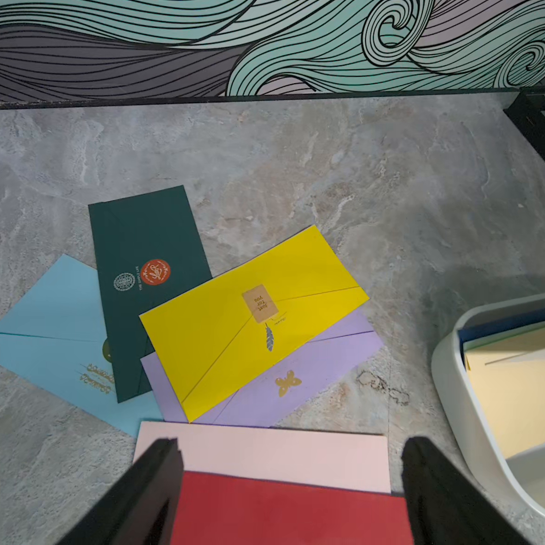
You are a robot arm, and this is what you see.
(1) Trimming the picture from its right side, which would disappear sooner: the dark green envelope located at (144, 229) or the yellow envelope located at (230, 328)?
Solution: the yellow envelope
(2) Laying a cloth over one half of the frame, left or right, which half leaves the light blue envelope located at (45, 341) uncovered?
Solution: right
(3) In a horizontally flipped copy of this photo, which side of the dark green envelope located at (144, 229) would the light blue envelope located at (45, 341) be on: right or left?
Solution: right
